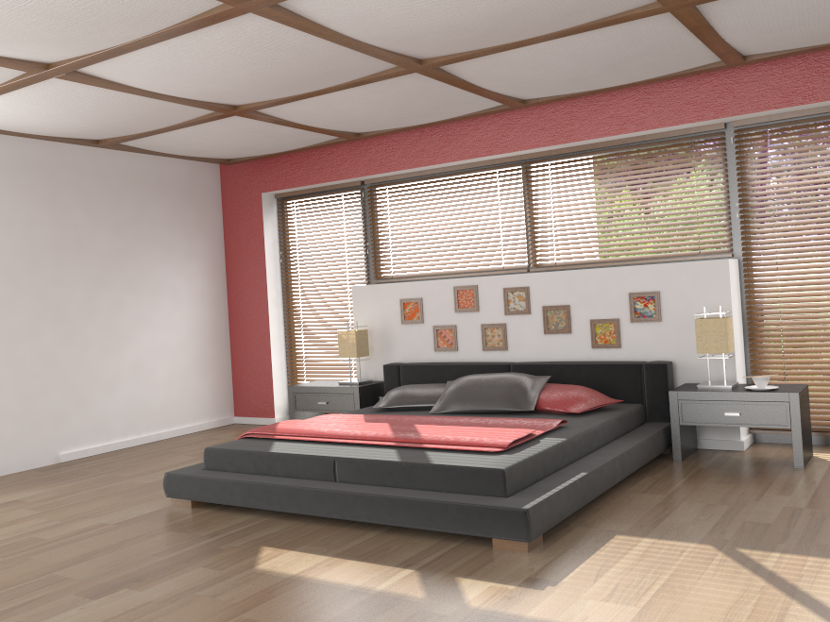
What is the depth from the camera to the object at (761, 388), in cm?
487.5
